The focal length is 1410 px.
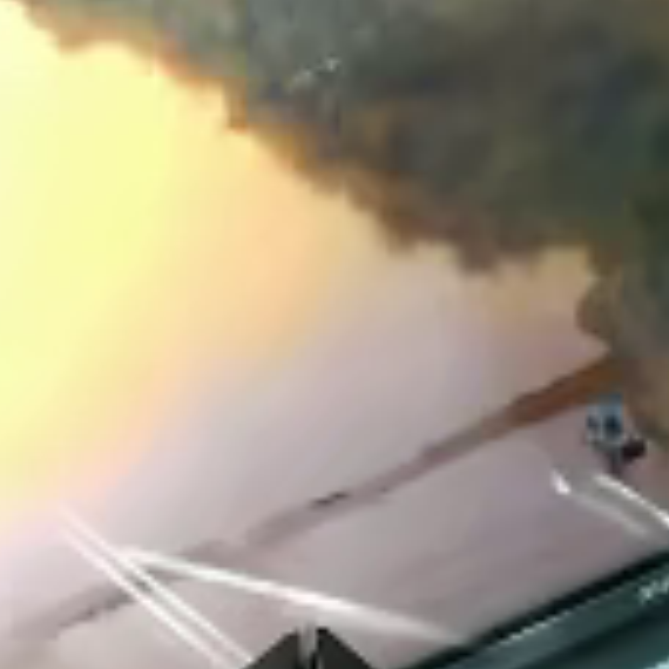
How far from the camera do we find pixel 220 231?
13.93 inches

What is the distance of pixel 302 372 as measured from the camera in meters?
0.382

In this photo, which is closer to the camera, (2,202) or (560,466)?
(2,202)

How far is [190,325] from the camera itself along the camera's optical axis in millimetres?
358

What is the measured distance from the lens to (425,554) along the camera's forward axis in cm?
41.8

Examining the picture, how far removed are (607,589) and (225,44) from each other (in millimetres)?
232

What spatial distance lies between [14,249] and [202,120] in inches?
2.13

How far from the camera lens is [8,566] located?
1.131ft

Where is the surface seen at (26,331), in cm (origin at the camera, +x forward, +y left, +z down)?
(33.4, 7.3, -0.1)

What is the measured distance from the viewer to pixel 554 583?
0.451 m

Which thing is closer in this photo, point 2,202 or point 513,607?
point 2,202

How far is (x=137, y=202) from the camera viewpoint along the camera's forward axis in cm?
33.8

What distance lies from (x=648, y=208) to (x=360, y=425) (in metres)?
0.115

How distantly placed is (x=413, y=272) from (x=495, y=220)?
3.0 cm

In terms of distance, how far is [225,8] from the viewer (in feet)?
1.099

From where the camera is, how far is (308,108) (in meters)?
0.358

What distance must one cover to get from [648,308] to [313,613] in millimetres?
145

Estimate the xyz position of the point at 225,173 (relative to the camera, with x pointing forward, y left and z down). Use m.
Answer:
(0.349, 0.027, -0.039)

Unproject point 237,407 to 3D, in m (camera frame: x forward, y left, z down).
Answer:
(0.372, 0.026, 0.019)
